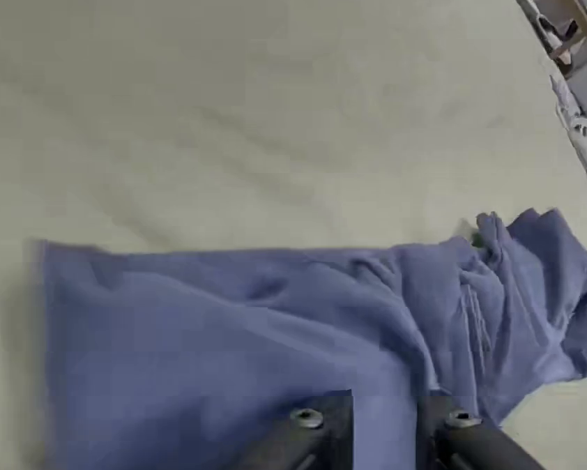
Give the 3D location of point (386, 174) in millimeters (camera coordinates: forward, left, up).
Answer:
(221, -53, 35)

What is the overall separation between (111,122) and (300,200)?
0.087 meters

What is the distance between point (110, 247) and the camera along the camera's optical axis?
125mm

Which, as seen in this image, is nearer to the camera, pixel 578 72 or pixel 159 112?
pixel 159 112

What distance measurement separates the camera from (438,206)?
24.1 centimetres

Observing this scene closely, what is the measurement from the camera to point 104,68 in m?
0.141

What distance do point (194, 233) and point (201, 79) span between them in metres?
0.071

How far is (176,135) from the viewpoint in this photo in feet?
0.500

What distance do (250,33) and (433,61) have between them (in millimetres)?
195

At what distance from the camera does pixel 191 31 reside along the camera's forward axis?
0.171m

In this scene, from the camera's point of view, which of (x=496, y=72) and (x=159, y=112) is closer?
(x=159, y=112)

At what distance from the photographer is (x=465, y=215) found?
0.846ft

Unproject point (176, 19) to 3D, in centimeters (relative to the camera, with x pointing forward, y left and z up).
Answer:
(16.8, 6.0, 10.0)

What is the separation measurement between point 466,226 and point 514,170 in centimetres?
14.1

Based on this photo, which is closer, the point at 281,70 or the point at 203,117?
the point at 203,117

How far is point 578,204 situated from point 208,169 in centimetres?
54.9

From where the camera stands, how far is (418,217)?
22.5cm

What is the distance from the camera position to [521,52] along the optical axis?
563 mm

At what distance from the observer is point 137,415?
0.323 feet

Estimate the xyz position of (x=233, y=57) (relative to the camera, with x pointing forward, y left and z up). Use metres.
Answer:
(0.181, 0.032, 0.085)

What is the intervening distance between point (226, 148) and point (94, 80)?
62 mm

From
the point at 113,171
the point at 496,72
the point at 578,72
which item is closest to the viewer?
the point at 113,171

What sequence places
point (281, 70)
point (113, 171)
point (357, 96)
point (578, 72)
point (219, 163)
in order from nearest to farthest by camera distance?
point (113, 171)
point (219, 163)
point (281, 70)
point (357, 96)
point (578, 72)
